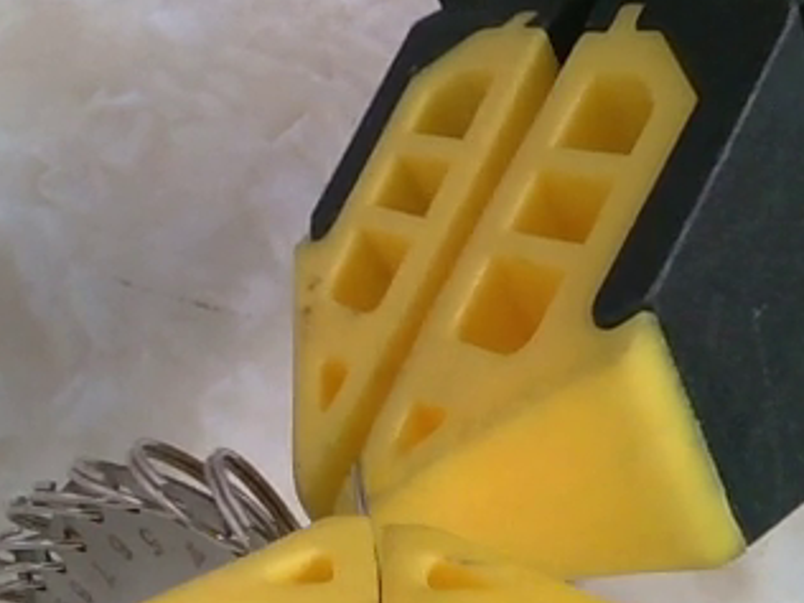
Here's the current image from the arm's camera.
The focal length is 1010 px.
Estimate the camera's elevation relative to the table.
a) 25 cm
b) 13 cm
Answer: a
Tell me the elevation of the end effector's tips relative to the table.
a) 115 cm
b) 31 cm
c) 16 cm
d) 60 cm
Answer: c
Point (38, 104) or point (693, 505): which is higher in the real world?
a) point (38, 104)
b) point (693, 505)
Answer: b
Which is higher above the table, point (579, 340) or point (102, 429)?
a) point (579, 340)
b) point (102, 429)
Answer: a
